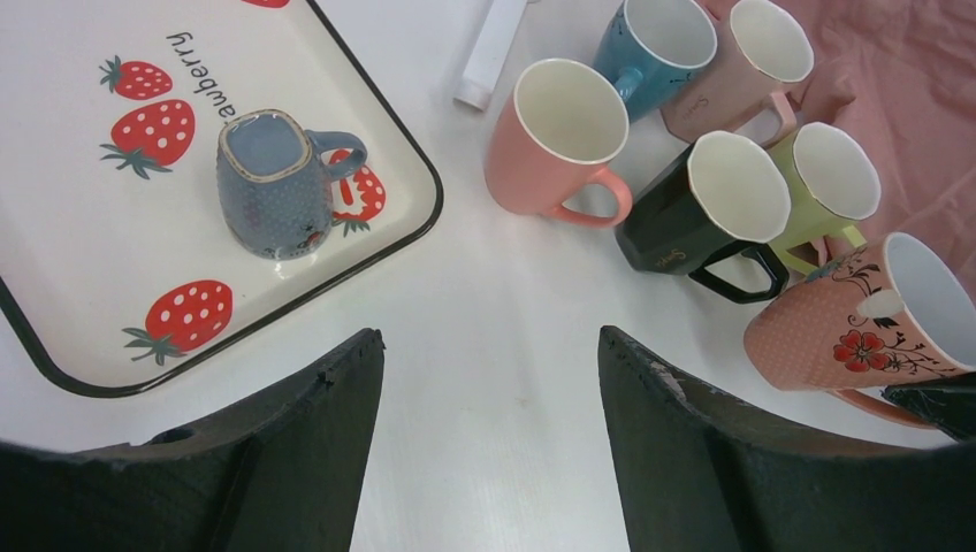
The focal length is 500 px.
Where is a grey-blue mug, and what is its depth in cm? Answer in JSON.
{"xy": [275, 177], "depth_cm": 26.2}
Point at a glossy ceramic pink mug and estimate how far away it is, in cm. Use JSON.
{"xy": [561, 129], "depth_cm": 37.1}
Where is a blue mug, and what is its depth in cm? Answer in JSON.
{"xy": [658, 43], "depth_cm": 39.9}
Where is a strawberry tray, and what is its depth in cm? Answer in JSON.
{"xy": [137, 290], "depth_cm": 30.2}
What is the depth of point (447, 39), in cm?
43.8
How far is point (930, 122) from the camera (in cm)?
43.5
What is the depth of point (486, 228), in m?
0.391
